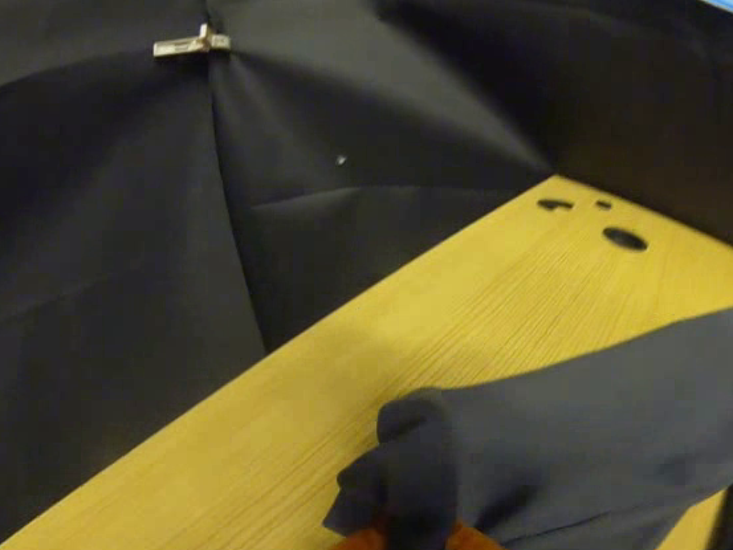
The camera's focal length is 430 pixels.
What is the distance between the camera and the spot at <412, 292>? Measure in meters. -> 0.329
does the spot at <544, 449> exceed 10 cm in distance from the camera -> yes
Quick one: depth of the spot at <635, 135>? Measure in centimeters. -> 40.4
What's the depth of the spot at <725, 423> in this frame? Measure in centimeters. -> 18.1
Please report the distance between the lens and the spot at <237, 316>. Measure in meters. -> 0.623
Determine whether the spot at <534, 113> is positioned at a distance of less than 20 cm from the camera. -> no
